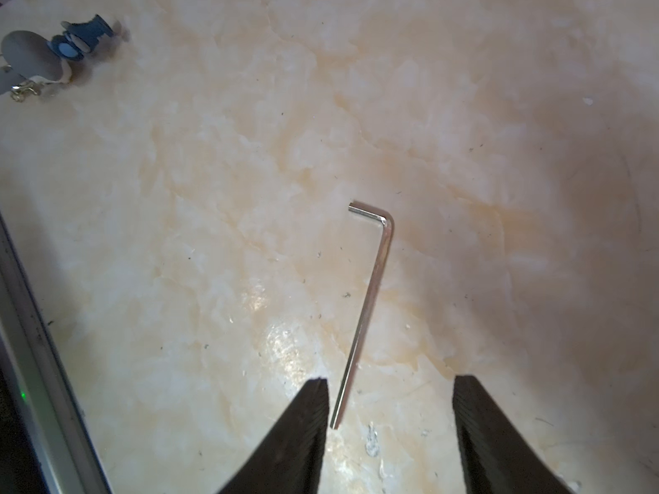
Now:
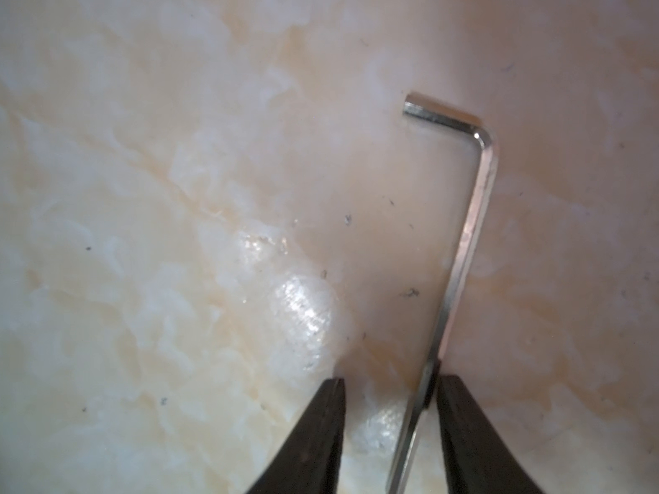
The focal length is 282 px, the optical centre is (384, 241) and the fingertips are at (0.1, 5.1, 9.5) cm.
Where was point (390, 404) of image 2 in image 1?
[329, 358]
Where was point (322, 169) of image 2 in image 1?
[310, 229]
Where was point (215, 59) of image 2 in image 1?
[269, 178]
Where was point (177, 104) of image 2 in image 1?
[248, 195]
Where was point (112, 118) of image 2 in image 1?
[216, 198]
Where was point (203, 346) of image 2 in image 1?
[235, 315]
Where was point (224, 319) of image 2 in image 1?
[248, 301]
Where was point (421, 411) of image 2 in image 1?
[346, 364]
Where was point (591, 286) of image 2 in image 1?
[437, 299]
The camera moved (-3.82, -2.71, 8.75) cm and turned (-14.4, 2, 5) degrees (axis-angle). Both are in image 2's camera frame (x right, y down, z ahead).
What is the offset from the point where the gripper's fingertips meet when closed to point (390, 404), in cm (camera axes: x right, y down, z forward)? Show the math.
Match in image 1: (329, 358)
Lens distortion: small
Without the rotation = (329, 358) rotated by (14.4, -2, -5) degrees = (330, 286)
Parallax in y = 286 - 404 = -118 px
Pixels from centre = 286 - 241 = 45 px
Depth = (focal length × move down - pixels from centre × move ahead) / parallax = (282 × (-2.71) - 45 × 8.75) / (-118) = (-764.22 - 393.75) / (-118) = -1157.97 / (-118) = 9.8 cm
Right of the camera ≈ 0.2 cm
Down from the camera ≈ 5.3 cm
Offset = (right, down, depth) - fingertips = (0.2, 5.3, 9.8) - (0.1, 5.1, 9.5) = (0.1, 0.2, 0.3) cm
Between the fingers? yes
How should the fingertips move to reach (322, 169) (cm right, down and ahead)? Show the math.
Match in image 1: (310, 229)
Lens distortion: small
Without the rotation = (310, 229) rotated by (14.4, -2, -5) degrees = (292, 163)
Parallax in x = 292 - 322 = -30 px
Pixels from centre = 292 - 384 = -92 px
Depth = (focal length × move right - pixels from centre × move ahead) / parallax = (282 × (-3.82) - (-92) × 8.75) / (-30) = (-1077.24 - (-805)) / (-30) = -272.24 / (-30) = 9.1 cm
Right of the camera = (x - centre x) × depth / focal length = (322 - 384) × 9.1 / 282 = -2.0 cm
Down from the camera = (y - centre y) × depth / focal length = (169 - 241) × 9.1 / 282 = -2.3 cm
Offset = (right, down, depth) - fingertips = (-2.0, -2.3, 9.1) - (0.1, 5.1, 9.5) = (-2.1, -7.4, -0.4) cm
Between the fingers? no
